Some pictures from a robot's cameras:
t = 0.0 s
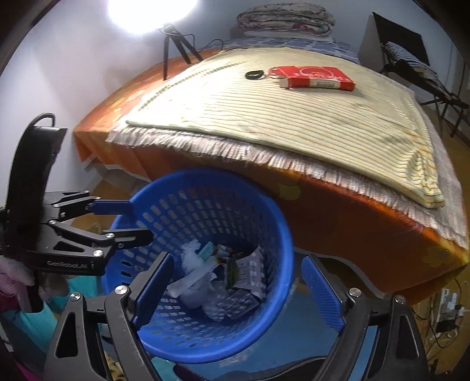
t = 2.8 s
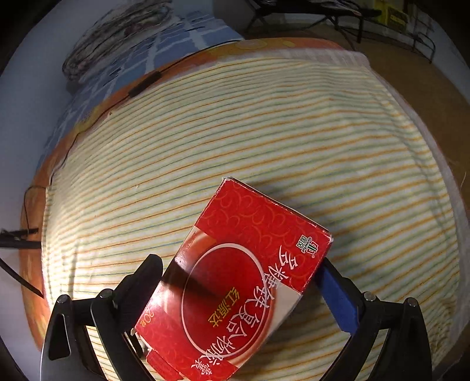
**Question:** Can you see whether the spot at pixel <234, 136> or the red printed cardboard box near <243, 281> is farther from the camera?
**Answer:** spot at pixel <234, 136>

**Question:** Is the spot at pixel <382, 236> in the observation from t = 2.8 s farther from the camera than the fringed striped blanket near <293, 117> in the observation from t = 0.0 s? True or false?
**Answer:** false

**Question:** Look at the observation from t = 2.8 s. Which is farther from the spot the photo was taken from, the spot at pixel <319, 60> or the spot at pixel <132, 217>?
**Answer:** spot at pixel <319, 60>

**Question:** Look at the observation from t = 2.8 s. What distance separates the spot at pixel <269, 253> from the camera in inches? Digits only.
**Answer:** 3.4

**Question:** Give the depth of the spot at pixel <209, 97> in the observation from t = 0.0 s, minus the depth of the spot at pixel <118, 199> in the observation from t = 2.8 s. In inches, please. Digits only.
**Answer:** 4.4

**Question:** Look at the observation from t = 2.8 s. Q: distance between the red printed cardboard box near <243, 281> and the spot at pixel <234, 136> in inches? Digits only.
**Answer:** 4.3

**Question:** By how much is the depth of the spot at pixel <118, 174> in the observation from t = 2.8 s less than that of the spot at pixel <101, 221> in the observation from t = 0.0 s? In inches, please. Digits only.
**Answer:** 16.6

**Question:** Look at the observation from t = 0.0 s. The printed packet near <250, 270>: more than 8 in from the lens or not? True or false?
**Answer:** true

